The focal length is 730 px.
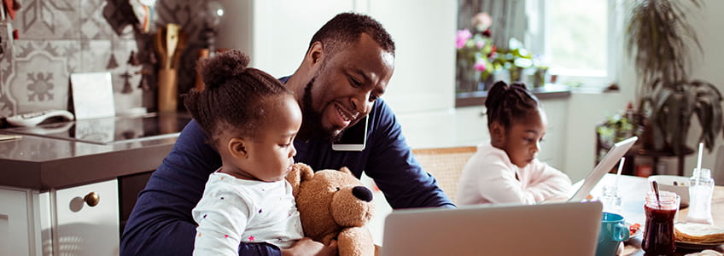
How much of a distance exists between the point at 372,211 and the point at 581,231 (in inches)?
17.8

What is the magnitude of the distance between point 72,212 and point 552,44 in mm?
3855

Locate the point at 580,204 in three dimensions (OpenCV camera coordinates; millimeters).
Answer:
(301, 105, 1008)

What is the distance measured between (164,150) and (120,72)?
798 mm

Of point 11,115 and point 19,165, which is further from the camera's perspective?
point 11,115

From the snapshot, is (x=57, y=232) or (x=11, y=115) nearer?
(x=57, y=232)

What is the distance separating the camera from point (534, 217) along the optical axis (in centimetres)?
96

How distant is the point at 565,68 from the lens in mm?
5020

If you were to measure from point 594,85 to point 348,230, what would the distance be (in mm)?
3828

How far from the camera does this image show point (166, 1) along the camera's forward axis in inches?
113

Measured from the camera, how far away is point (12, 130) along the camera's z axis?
223 centimetres

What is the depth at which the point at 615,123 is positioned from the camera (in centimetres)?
404

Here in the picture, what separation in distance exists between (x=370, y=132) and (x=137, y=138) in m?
0.79

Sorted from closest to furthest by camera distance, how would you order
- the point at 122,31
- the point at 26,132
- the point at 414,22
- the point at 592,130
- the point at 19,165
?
the point at 19,165
the point at 26,132
the point at 122,31
the point at 414,22
the point at 592,130

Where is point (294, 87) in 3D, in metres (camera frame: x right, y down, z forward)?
(-0.15, -0.09, 1.63)

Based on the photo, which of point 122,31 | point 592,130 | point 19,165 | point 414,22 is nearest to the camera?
point 19,165

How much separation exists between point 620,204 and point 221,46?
1774mm

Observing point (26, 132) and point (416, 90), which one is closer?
point (26, 132)

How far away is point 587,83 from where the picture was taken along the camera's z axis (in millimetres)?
4852

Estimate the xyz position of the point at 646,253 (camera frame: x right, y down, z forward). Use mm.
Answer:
(565, 248, 1456)

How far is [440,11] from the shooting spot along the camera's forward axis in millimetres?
3557

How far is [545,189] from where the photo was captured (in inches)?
86.2

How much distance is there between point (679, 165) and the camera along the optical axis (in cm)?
392
